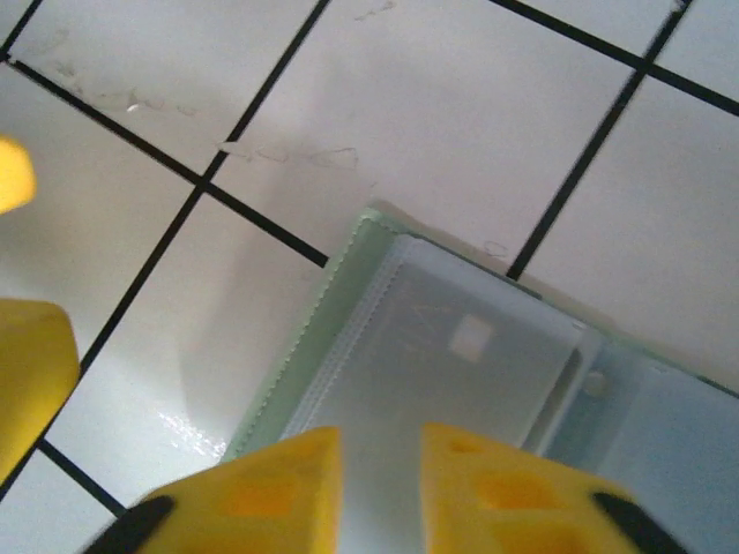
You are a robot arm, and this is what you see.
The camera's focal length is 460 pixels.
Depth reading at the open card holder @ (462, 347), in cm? 12.1 cm
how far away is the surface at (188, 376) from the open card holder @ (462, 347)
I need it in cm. 8.5 cm
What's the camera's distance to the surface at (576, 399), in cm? 11.5 cm
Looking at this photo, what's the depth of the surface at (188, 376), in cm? 14.3 cm
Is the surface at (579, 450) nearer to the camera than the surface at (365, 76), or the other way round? the surface at (579, 450)
